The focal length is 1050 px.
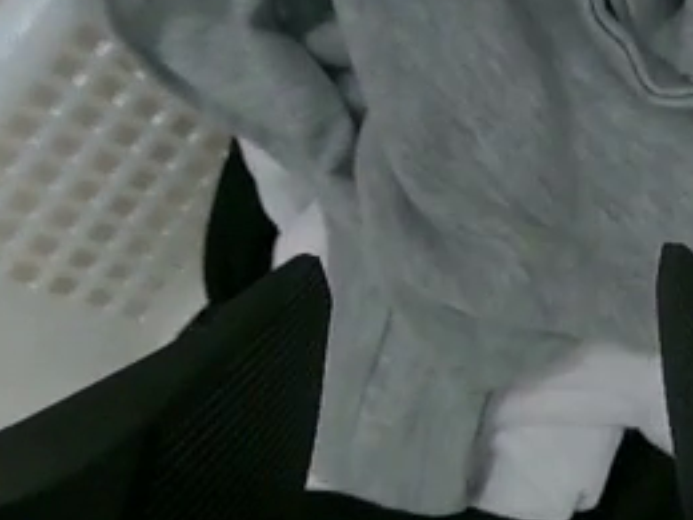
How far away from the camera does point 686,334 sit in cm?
12.4

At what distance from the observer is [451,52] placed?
222 millimetres

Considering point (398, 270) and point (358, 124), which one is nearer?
point (398, 270)

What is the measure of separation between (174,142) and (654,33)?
160mm

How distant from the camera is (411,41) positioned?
225 mm

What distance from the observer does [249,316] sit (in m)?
0.124

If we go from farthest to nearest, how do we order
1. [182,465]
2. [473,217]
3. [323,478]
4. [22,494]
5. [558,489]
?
[323,478], [558,489], [473,217], [182,465], [22,494]

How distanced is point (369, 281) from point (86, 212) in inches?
3.96

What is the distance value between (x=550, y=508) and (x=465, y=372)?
4.6 cm

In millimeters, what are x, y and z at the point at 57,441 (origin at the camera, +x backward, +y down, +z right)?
(-92, 14, -23)

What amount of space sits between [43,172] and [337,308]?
95 mm

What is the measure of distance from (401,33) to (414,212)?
3.9cm

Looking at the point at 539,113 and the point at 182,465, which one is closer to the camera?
the point at 182,465

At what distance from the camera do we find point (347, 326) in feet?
0.897

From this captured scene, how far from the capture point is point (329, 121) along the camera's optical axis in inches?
10.27

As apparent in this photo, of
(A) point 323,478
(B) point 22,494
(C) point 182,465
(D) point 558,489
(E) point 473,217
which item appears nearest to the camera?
(B) point 22,494

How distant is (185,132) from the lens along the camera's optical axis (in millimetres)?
323

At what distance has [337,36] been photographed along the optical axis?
0.259 metres

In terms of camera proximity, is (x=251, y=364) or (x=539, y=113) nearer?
(x=251, y=364)

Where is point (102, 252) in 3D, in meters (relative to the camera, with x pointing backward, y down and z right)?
(-0.334, -0.003, -0.072)

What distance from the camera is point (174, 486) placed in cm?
9.5

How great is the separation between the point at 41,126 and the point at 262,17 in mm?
83

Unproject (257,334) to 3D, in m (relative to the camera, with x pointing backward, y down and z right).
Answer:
(-0.120, 0.008, -0.009)
